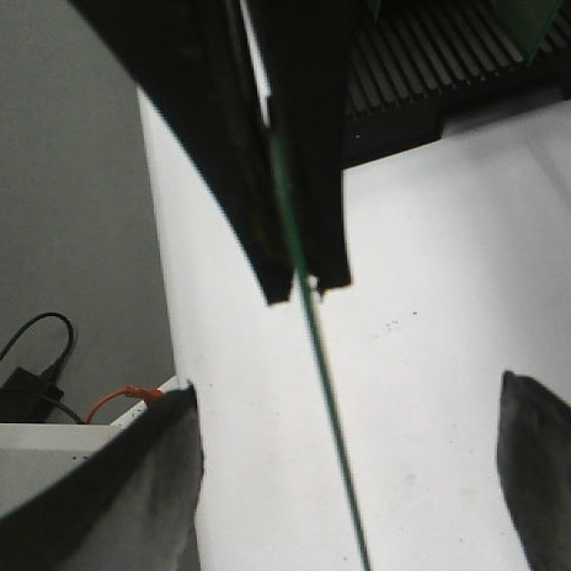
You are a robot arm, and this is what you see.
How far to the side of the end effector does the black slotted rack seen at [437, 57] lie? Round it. 2 inches right
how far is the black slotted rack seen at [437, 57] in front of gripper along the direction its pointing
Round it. Approximately 12 inches
